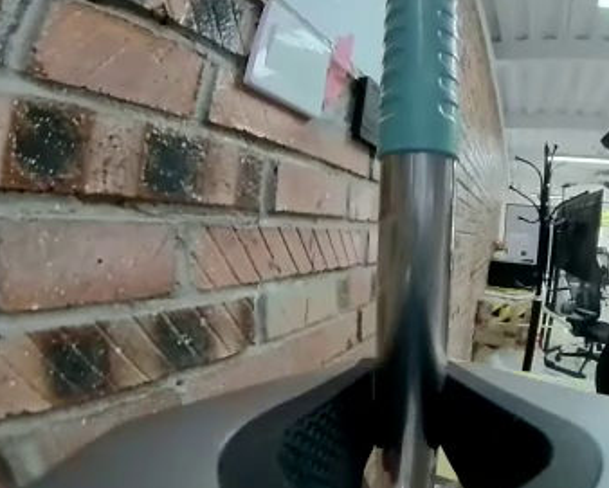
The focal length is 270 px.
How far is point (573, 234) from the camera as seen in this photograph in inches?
58.92

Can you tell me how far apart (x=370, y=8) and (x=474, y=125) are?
0.948 meters

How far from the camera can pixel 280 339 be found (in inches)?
11.07

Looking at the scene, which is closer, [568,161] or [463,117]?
[463,117]

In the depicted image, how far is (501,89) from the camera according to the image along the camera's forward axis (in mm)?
2130

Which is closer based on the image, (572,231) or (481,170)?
(481,170)

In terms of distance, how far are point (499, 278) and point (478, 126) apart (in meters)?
1.486

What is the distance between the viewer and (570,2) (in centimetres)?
82.3

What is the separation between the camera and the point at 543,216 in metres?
0.917

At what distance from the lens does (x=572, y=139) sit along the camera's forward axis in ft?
7.201

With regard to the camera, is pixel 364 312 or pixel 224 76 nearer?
pixel 224 76

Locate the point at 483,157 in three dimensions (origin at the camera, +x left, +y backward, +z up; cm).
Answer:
(-96.6, -123.1, 49.6)

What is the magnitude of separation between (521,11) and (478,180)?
4.952 ft

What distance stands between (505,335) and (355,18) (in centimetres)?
186.9

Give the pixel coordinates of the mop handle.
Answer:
(413, 249)

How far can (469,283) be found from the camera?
3.824 ft

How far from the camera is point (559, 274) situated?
5.641 ft

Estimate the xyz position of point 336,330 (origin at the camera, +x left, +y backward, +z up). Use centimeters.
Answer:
(-3.7, -35.1, -11.4)
